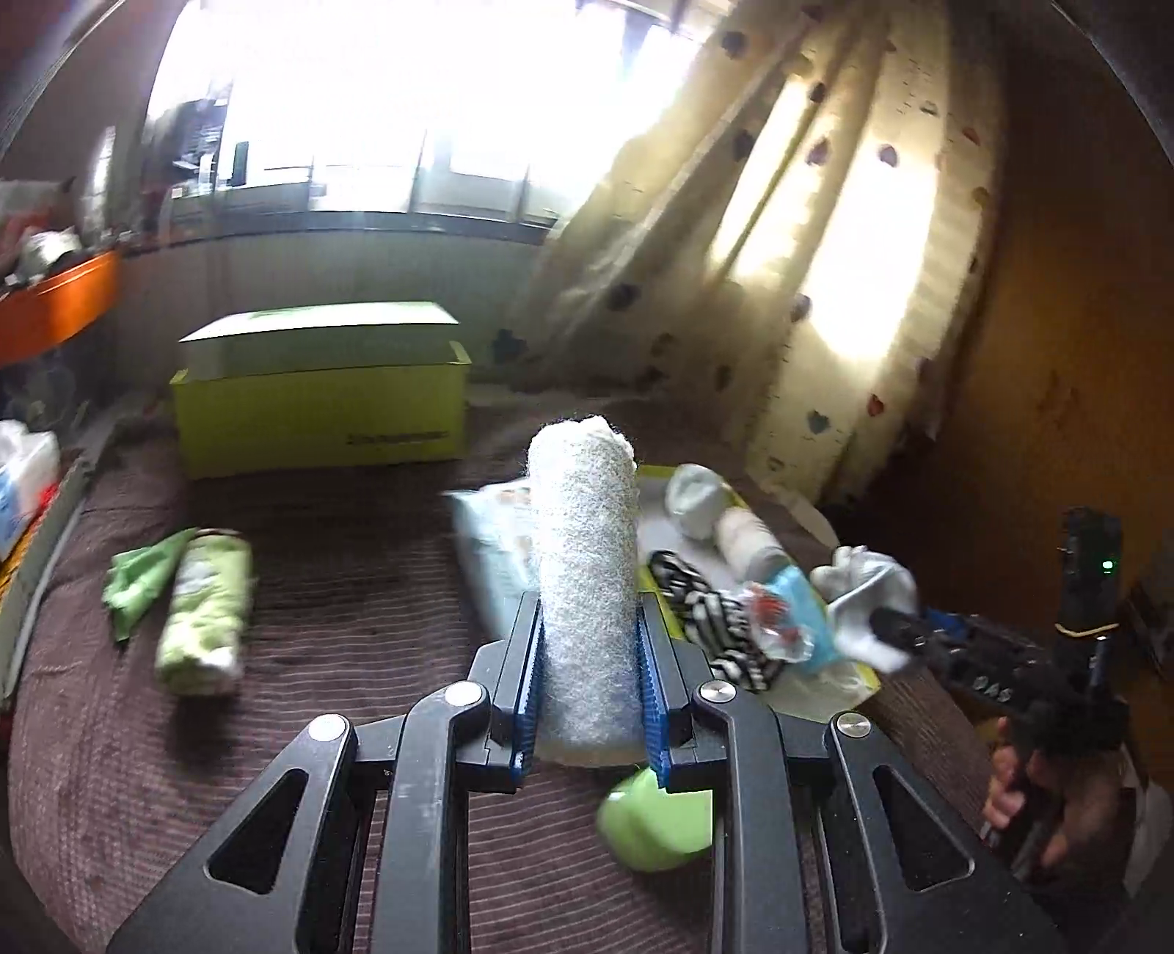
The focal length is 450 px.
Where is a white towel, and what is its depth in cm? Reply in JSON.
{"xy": [580, 465], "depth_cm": 13.2}
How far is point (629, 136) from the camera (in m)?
0.449
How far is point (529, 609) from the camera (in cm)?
11.1
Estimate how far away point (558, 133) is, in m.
0.463
